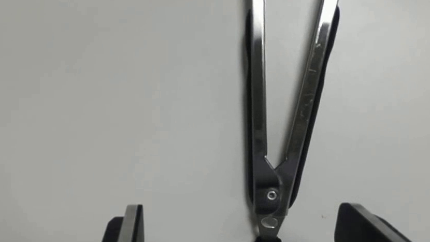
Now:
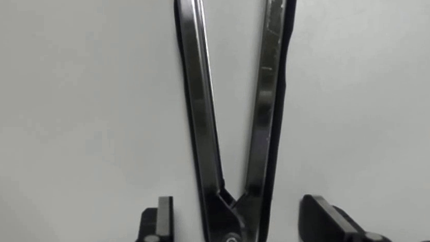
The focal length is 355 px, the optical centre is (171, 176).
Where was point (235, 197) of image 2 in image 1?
[275, 164]
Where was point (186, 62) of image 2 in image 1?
[251, 59]
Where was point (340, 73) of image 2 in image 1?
[362, 80]
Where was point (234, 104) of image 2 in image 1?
[281, 95]
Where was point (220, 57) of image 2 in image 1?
[274, 59]
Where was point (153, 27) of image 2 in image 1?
[224, 31]
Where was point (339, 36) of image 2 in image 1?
[364, 53]
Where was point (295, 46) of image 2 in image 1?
[331, 57]
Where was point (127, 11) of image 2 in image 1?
[205, 17]
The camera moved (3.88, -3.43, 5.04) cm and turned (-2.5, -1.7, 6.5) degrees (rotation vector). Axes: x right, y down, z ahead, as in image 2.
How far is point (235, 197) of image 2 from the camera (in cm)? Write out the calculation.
Same point in image 1: (275, 164)
Lens distortion: small
Corrected for the turn = (275, 164) rotated by (2.5, 1.7, -6.5) degrees = (284, 136)
Parallax in y = 136 - 197 = -61 px
Pixels from centre = 136 - 176 = -40 px
Depth = (focal length * move down - pixels from centre * move ahead) / parallax = (355 * (-3.43) - (-40) * 5.04) / (-61) = (-1217.65 - (-201.6)) / (-61) = -1016.05 / (-61) = 16.7 cm
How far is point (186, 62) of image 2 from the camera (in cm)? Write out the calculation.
Same point in image 1: (251, 59)
Lens distortion: small
Corrected for the turn = (251, 59) rotated by (2.5, 1.7, -6.5) degrees = (249, 32)
Parallax in x = 249 - 186 = 63 px
Pixels from centre = 249 - 171 = 78 px
Depth = (focal length * move right - pixels from centre * move ahead) / parallax = (355 * 3.88 - 78 * 5.04) / 63 = (1377.4 - 393.12) / 63 = 984.28 / 63 = 15.6 cm
